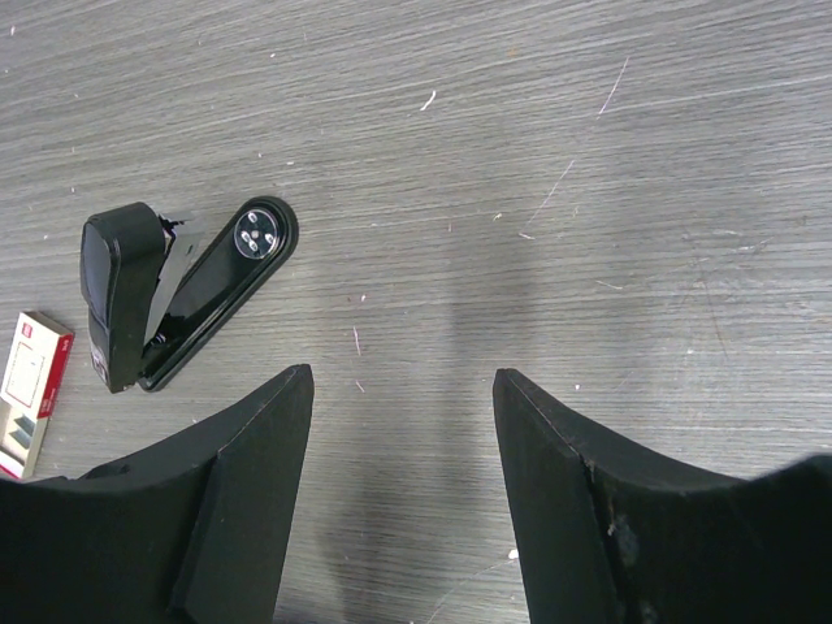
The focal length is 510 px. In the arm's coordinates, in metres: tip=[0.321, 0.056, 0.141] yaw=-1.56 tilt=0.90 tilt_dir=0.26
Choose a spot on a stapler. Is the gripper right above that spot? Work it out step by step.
Stapler: at (157, 308)
Going straight down, the gripper lands at: (479, 347)
Gap right in the image ≈ -0.164 m
Gap up in the image ≈ 0.022 m
Image right, in the arm's axes = (cos(yaw), sin(yaw)) = (cos(-1.56), sin(-1.56)) = (0.011, -1.000)
Image up, in the arm's axes = (-sin(yaw), cos(yaw)) = (1.000, 0.011)
Move = gap right * image right + gap up * image up = -0.164 * (0.011, -1.000) + 0.022 * (1.000, 0.011) = (0.020, 0.164) m
New position = tip + move = (0.321, 0.056) + (0.020, 0.164) = (0.341, 0.220) m
Length of the move = sqrt(0.020^2 + 0.164^2) = 0.165 m
Lined up (within 0.02 m)? 0.165 >= 0.02, so no
